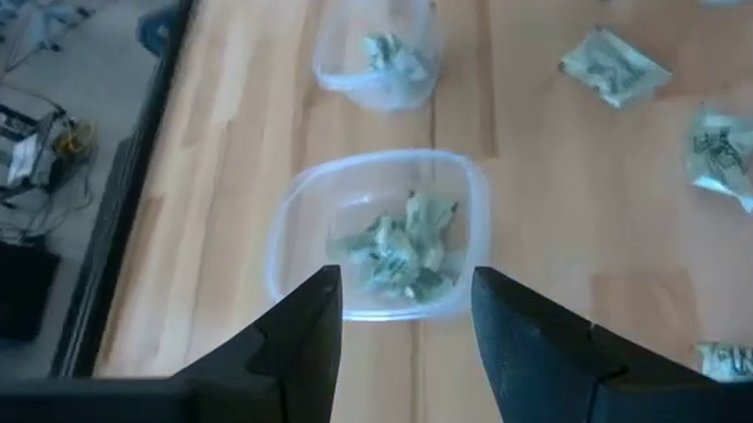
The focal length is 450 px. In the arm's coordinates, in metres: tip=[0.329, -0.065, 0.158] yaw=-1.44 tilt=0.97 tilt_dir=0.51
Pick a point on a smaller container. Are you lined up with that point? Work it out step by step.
Smaller container: pixel (383, 7)
Going straight down, the gripper lands at: (533, 379)
Error right in the picture: about -0.068 m
Error up in the picture: about 0.313 m
Picture right, in the arm's axes = (cos(yaw), sin(yaw)) = (cos(-1.44), sin(-1.44)) = (0.130, -0.991)
Picture up, in the arm's axes = (-sin(yaw), cos(yaw)) = (0.991, 0.130)
Move = error right * picture right + error up * picture up = -0.068 * (0.130, -0.991) + 0.313 * (0.991, 0.130) = (0.301, 0.108) m
Target = tip + move = (0.329, -0.065) + (0.301, 0.108) = (0.630, 0.043) m
Distance to move = sqrt(0.301^2 + 0.108^2) = 0.320 m
Lined up (within 0.02 m)? 0.320 >= 0.02, so no
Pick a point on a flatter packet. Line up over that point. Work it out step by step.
Flatter packet: pixel (615, 70)
Going straight down, the gripper lands at: (533, 379)
Error right in the picture: about 0.078 m
Error up in the picture: about 0.158 m
Picture right, in the arm's axes = (cos(yaw), sin(yaw)) = (cos(-1.44), sin(-1.44)) = (0.130, -0.991)
Picture up, in the arm's axes = (-sin(yaw), cos(yaw)) = (0.991, 0.130)
Move = error right * picture right + error up * picture up = 0.078 * (0.130, -0.991) + 0.158 * (0.991, 0.130) = (0.167, -0.057) m
Target = tip + move = (0.329, -0.065) + (0.167, -0.057) = (0.496, -0.122) m
Distance to move = sqrt(0.167^2 + (-0.057)^2) = 0.176 m
Lined up to begin with (within 0.02 m)? 0.176 >= 0.02, so no
